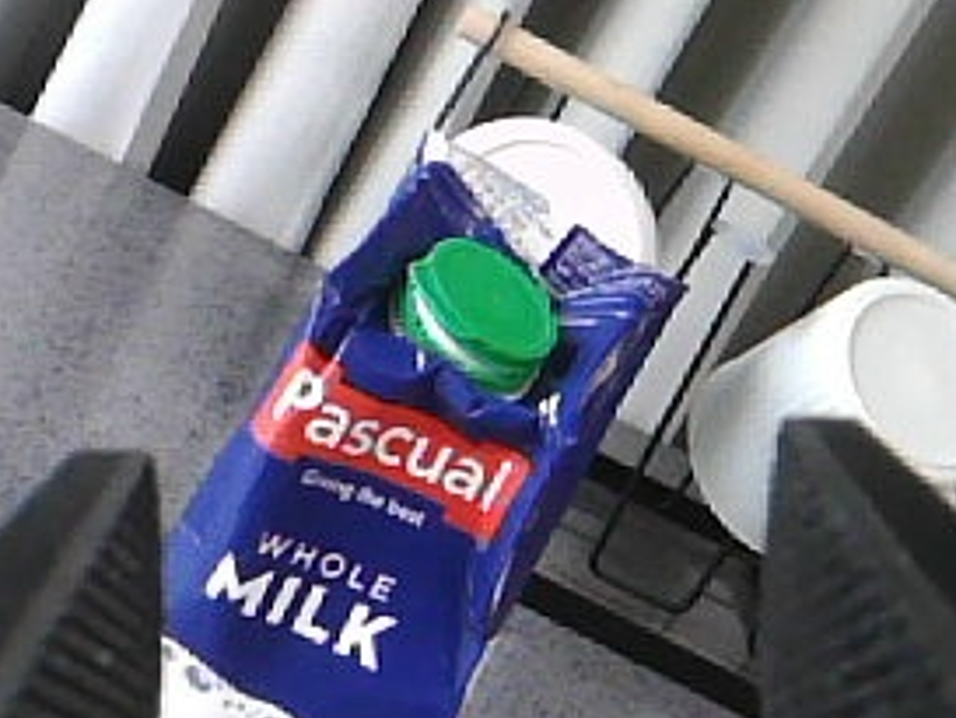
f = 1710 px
For the green cap, the width is 3.1 cm.
From where the picture was taken, the green cap is about 32.4 cm away.
